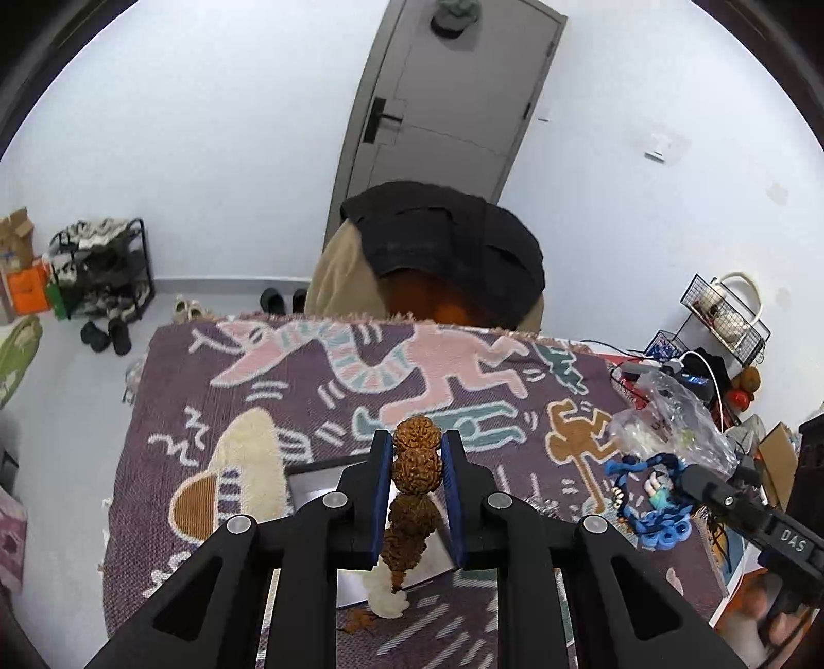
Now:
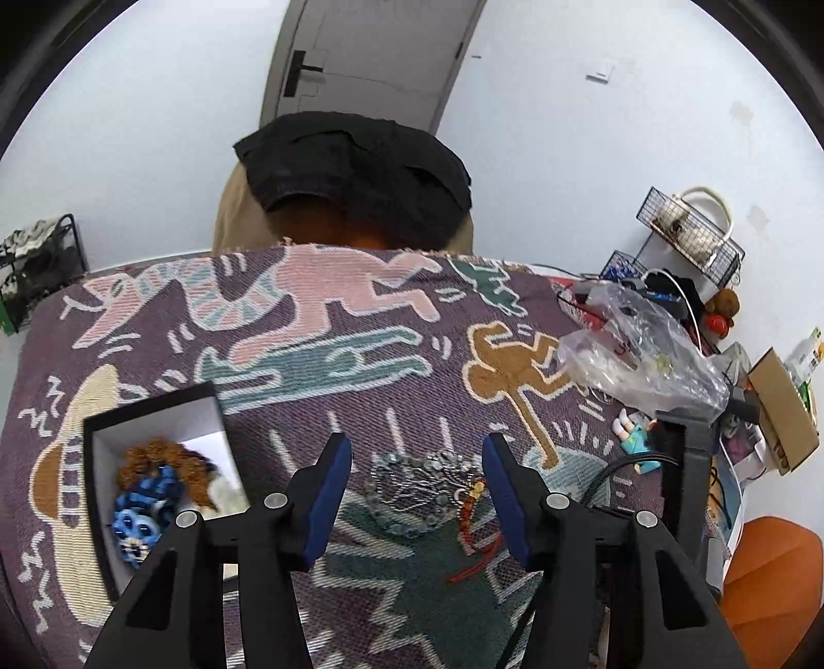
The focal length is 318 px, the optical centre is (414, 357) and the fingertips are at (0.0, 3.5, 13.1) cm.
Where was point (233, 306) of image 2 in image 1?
[372, 372]
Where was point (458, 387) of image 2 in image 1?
[542, 452]
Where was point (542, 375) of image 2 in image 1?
[597, 444]
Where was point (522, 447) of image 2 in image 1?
[582, 497]
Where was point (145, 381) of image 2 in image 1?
[303, 429]
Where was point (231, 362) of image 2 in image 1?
[382, 422]
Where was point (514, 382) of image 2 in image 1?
[578, 449]
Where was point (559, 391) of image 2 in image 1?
[608, 457]
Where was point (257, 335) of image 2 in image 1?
[398, 401]
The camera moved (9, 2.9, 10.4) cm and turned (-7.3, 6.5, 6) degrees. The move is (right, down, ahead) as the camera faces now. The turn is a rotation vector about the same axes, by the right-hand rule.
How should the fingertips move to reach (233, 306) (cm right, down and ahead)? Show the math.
Same point in image 1: (372, 372)
Lens distortion: too large to triangulate
Depth ≈ 28.7 cm
Right of the camera ≈ -18.8 cm
Down from the camera ≈ -5.3 cm
Offset = (right, down, depth) - fingertips = (-18.8, -5.3, 28.7) - (0.0, 3.5, 13.1) = (-18.8, -8.8, 15.6) cm
Between the fingers? no
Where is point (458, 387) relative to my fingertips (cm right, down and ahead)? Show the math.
Same point in image 1: (542, 452)
Lens distortion: too large to triangulate
Depth ≈ 30.0 cm
Right of the camera = (x - centre x) × depth / focal length = (458 - 414) × 30.0 / 318 = 4.2 cm
Down from the camera = (y - centre y) × depth / focal length = (387 - 357) × 30.0 / 318 = 2.8 cm
Offset = (right, down, depth) - fingertips = (4.2, 2.8, 30.0) - (0.0, 3.5, 13.1) = (4.2, -0.7, 16.9) cm
Between the fingers? no
